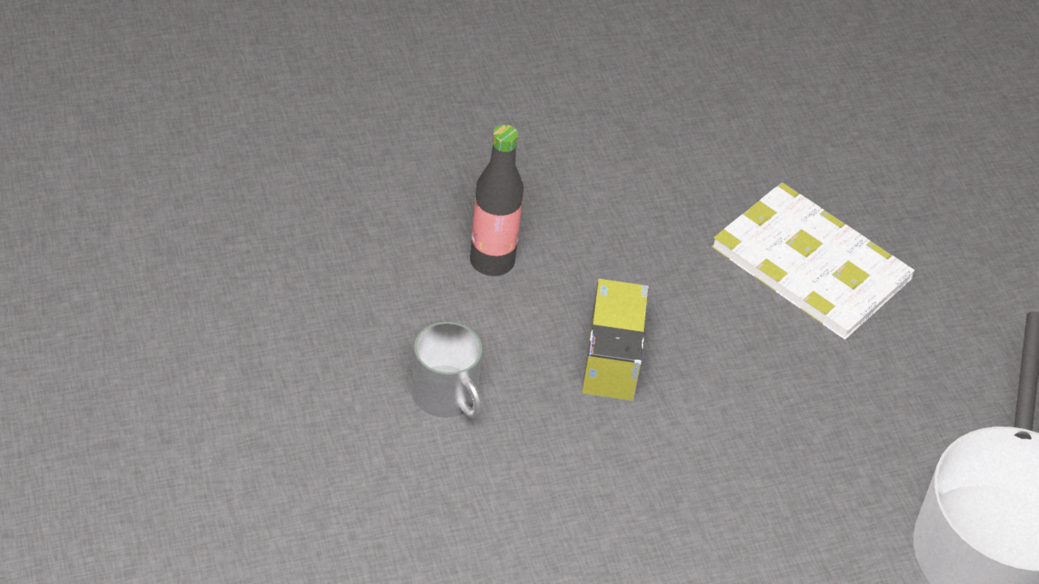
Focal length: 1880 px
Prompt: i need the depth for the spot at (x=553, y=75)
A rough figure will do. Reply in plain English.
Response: About 2.7 meters from the camera.

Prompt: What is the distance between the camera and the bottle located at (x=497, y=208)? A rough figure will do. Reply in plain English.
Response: Estimated at 2.4 meters.

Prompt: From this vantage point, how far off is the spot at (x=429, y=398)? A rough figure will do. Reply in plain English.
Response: 2.3 meters from the camera.

